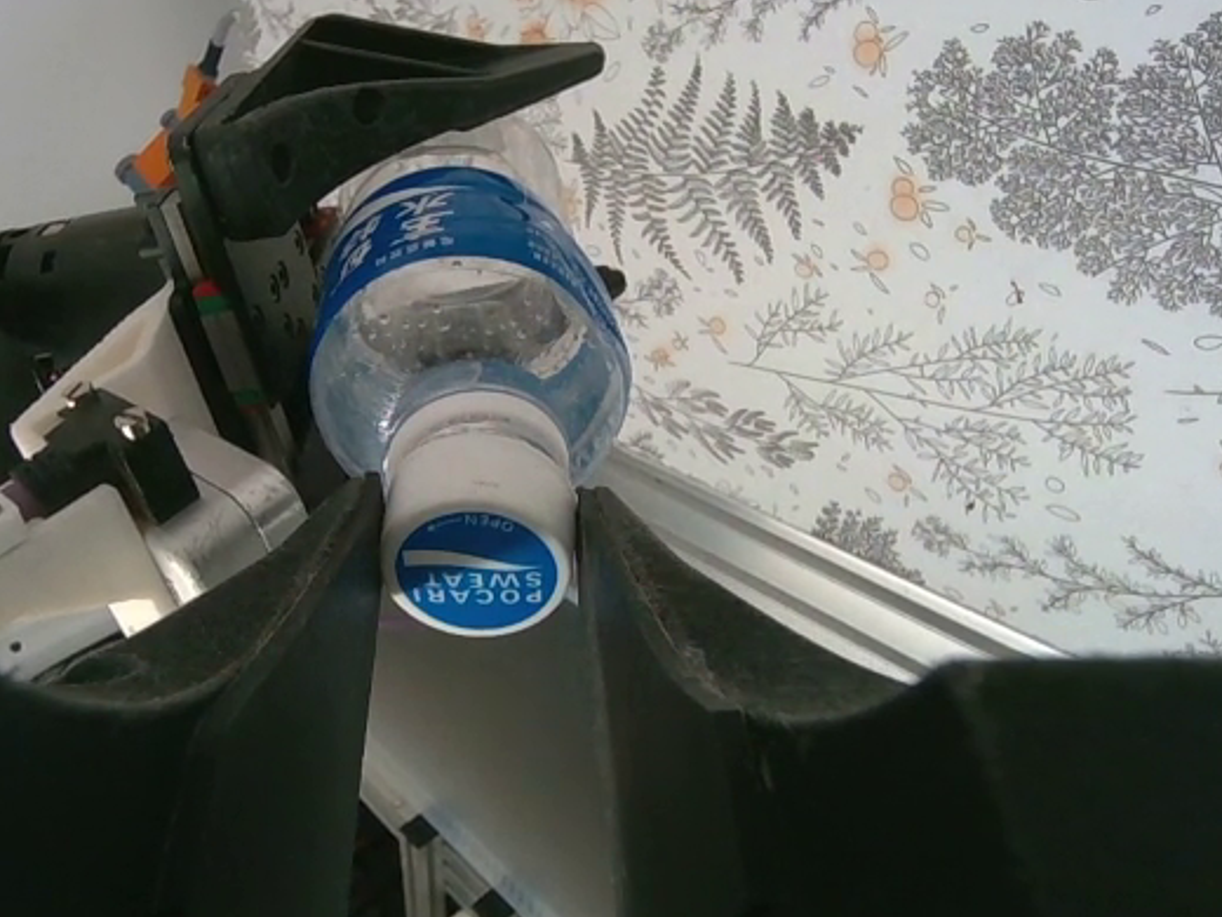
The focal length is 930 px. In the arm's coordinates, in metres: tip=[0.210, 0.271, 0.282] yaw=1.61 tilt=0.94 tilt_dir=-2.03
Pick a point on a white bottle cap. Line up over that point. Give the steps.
White bottle cap: pixel (480, 504)
Where the gripper would land: (1110, 203)
Error right in the picture ≈ 0.012 m, after correcting for the viewing angle (in raw pixels, the point is left of the landing spot)
Error up in the picture ≈ 0.010 m, after correcting for the viewing angle (in raw pixels, the point is below the landing spot)
Picture right, in the arm's axes = (cos(yaw), sin(yaw)) = (cos(1.61), sin(1.61)) = (-0.039, 0.999)
Picture up, in the arm's axes = (-sin(yaw), cos(yaw)) = (-0.999, -0.039)
Move = error right × picture right + error up × picture up = 0.012 × (-0.039, 0.999) + 0.010 × (-0.999, -0.039) = (-0.010, 0.012) m
New position = tip + move = (0.210, 0.271) + (-0.010, 0.012) = (0.200, 0.283) m
Distance to move = √((-0.010)² + 0.012²) = 0.016 m
Already lined up (within 0.02 m)? 0.016 < 0.02, so yes
